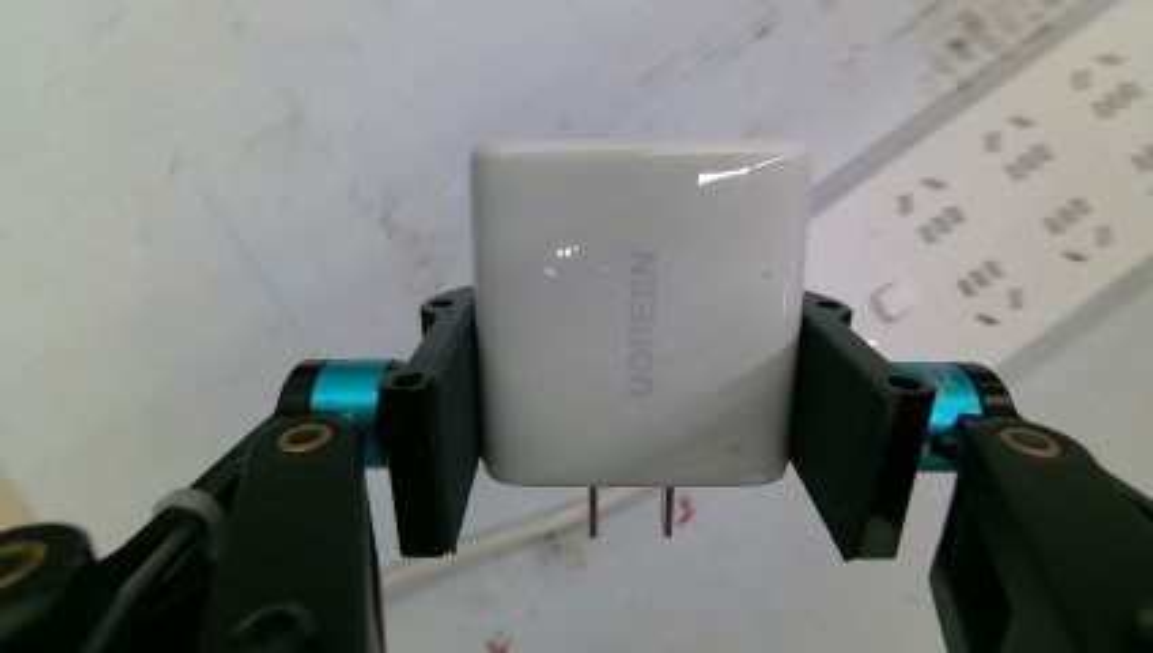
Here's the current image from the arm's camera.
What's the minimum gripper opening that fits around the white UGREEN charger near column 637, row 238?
approx. 4.7 cm
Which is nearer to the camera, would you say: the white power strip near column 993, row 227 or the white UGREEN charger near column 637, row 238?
the white UGREEN charger
